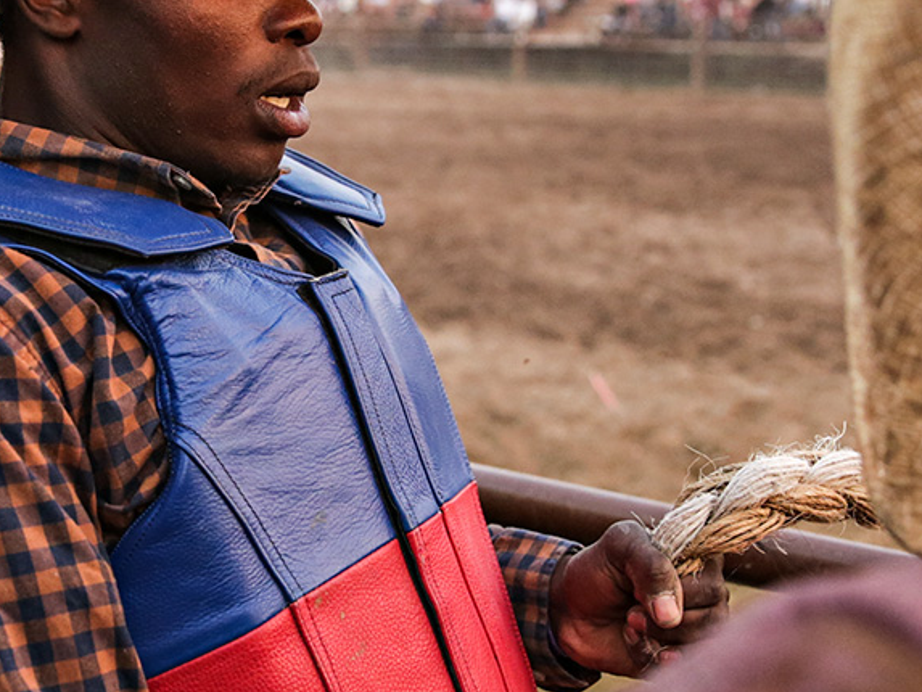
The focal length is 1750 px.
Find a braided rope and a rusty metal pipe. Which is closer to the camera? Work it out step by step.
Braided rope: pixel (765, 501), depth: about 100.4 cm
Rusty metal pipe: pixel (610, 506), depth: about 111.3 cm
Depths: 100.4 < 111.3
Closer to the camera: braided rope
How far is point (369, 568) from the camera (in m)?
0.915
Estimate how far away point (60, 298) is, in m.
0.876
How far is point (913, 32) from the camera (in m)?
0.549
